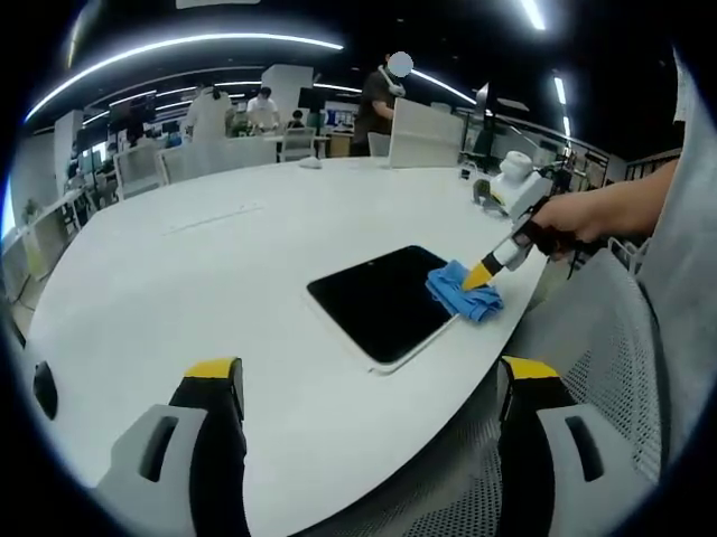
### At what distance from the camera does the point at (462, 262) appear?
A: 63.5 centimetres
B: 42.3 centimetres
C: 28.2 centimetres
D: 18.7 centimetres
B

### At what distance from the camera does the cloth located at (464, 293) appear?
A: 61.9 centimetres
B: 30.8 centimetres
B

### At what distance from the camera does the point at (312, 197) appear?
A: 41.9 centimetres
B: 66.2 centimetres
B

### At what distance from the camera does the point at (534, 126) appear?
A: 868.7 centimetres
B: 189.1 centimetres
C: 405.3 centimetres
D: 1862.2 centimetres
C

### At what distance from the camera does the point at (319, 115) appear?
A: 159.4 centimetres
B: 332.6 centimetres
B

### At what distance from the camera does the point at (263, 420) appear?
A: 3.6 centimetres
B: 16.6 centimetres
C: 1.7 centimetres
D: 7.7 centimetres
B

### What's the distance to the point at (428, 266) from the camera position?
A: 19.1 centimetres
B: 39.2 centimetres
B

